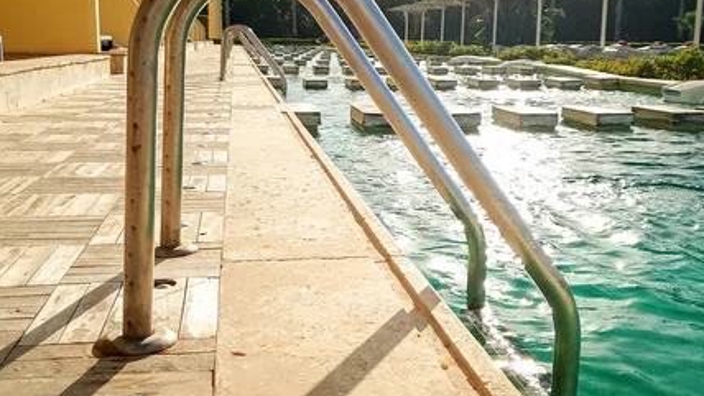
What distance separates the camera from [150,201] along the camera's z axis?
174cm

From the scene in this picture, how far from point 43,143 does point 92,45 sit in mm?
6851

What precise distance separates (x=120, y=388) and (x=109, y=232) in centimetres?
148

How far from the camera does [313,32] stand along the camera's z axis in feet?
158

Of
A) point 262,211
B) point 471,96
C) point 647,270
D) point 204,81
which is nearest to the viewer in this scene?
point 262,211

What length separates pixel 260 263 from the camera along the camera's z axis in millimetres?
2609

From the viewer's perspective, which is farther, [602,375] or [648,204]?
[648,204]

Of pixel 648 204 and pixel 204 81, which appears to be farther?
pixel 204 81

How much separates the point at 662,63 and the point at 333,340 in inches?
636

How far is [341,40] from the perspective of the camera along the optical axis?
85.0 inches

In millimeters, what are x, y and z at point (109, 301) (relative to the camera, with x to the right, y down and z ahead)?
(-776, 331, 2248)

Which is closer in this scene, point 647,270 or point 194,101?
point 647,270

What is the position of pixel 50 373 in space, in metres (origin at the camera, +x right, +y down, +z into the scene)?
(-0.76, 0.44, 1.76)

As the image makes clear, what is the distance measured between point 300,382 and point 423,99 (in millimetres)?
755

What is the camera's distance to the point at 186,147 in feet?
17.2

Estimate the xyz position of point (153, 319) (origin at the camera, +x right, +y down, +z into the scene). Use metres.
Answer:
(-0.58, 0.36, 2.07)

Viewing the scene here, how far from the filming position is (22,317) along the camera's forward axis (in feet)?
6.95

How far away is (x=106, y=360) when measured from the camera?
1836 millimetres

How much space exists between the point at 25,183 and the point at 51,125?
105 inches

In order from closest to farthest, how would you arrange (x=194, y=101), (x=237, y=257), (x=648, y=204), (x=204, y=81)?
(x=237, y=257)
(x=648, y=204)
(x=194, y=101)
(x=204, y=81)

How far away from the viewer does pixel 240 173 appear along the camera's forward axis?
4302 mm

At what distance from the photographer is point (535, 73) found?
2078 cm

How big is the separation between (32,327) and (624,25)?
43.2m
